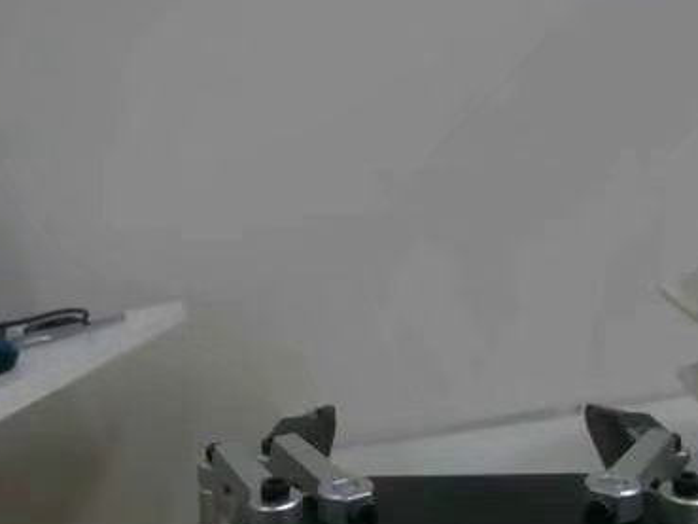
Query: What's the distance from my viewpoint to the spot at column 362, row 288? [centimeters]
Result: Close to 70 centimeters.
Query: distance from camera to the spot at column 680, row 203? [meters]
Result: Somewhere near 0.62 meters.
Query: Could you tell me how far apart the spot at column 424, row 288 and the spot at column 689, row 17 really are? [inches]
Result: I get 15 inches.
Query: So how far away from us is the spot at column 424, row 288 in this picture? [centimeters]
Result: The camera is 69 centimeters from the spot at column 424, row 288.
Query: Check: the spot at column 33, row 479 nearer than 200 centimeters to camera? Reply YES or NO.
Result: YES
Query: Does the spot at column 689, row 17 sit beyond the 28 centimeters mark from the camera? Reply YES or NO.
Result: YES
